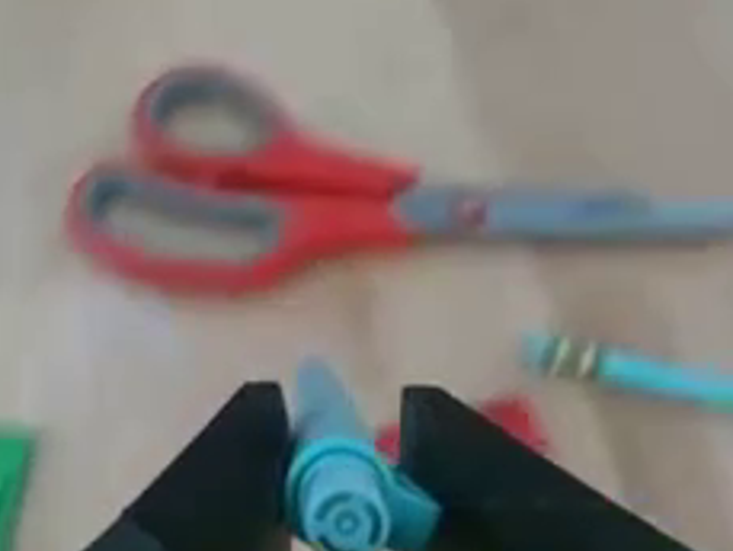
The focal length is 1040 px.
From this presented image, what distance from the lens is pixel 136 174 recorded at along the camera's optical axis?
0.304 m

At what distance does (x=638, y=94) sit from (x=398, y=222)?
8.8 cm

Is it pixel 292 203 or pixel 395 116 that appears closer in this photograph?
pixel 292 203

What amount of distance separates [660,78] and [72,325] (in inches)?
7.54

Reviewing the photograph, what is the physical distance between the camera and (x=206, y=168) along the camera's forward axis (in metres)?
0.302

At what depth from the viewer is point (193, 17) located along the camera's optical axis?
34.1 cm

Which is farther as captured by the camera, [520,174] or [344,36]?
[344,36]

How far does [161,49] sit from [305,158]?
0.072 meters

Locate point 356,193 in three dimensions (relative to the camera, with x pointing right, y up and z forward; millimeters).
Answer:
(-4, 24, 300)

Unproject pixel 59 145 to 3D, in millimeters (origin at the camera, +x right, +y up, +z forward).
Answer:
(-97, 41, 318)

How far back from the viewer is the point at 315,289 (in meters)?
0.293

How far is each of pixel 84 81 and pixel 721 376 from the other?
0.688ft

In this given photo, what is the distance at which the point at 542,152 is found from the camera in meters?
0.313

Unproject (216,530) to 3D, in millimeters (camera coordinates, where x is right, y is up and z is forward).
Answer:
(-11, -18, 73)

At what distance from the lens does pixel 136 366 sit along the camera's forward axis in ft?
0.928

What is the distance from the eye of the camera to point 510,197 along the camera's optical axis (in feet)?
0.996

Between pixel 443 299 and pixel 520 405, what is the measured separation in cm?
3.8

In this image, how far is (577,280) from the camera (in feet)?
0.963

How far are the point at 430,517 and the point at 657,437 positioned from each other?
0.196 meters

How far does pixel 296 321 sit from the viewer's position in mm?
289
